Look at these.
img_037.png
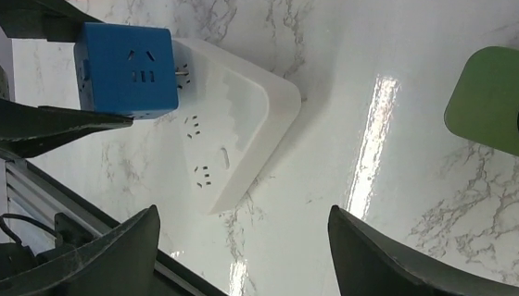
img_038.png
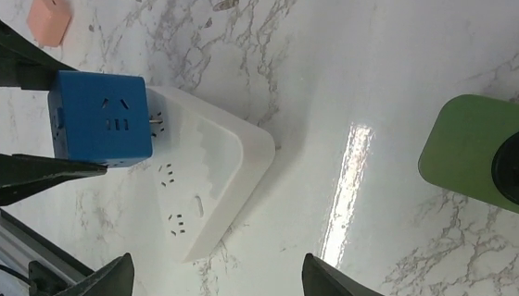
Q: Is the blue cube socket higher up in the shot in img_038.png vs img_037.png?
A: no
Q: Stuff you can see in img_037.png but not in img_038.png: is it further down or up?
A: down
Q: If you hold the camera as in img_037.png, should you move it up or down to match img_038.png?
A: up
